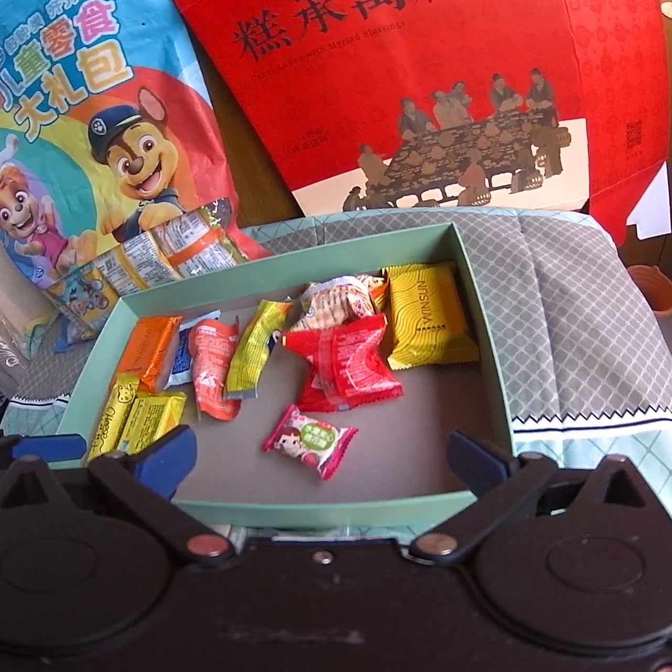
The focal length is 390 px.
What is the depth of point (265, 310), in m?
0.362
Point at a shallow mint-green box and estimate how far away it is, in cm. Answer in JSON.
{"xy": [272, 275], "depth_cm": 38.7}
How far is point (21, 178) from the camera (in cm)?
34.7
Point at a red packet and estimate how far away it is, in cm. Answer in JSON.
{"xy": [348, 375], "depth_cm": 27.7}
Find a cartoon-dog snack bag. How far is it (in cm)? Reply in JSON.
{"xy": [68, 105], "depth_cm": 30.2}
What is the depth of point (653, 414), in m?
0.203
